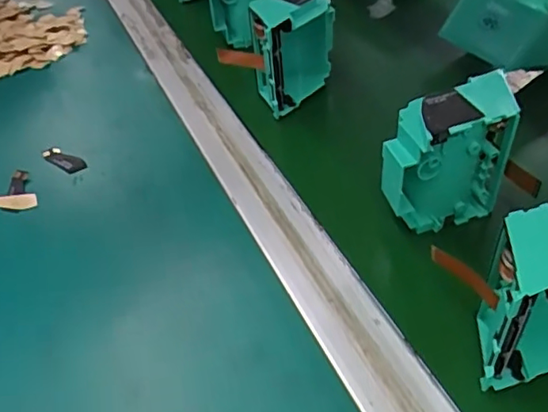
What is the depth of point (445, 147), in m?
0.297
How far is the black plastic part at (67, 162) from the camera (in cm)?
40.6
